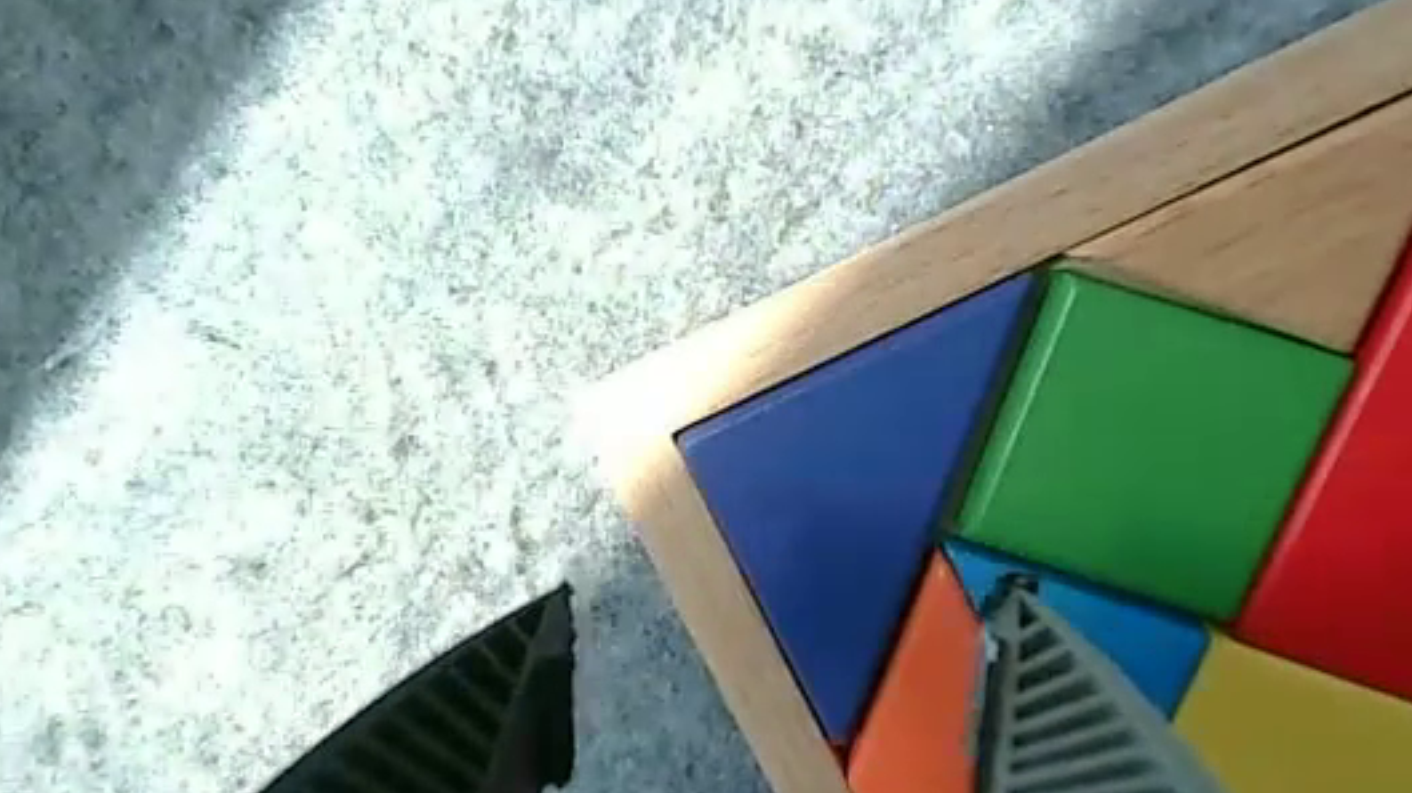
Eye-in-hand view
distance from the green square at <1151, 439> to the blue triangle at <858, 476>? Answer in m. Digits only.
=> 0.035
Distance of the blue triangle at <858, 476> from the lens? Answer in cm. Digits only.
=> 15.3
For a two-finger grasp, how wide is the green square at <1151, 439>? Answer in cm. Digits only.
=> 3.5
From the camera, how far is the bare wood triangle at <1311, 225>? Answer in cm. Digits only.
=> 13.8
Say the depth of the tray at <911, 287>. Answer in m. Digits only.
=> 0.148
